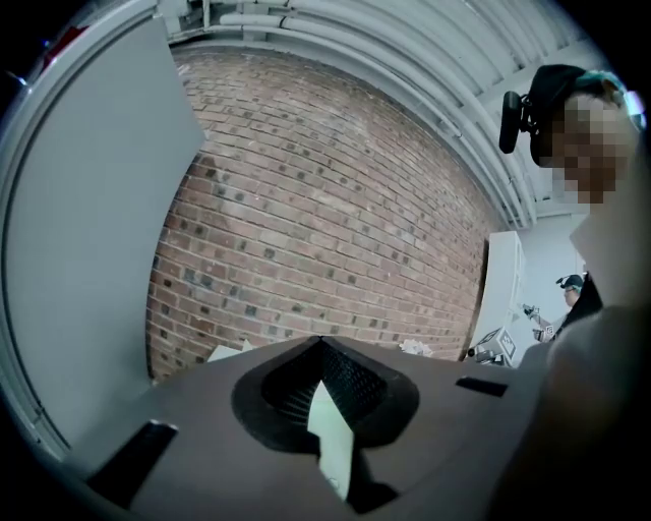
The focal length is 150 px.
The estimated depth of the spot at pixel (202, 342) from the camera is 48.6cm.
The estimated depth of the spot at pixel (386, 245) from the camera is 71.7cm.
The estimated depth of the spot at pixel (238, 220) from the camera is 53.8cm.
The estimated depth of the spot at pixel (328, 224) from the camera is 63.7cm.
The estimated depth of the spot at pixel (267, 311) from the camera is 56.7cm.
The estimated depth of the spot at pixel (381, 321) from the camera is 71.3cm.
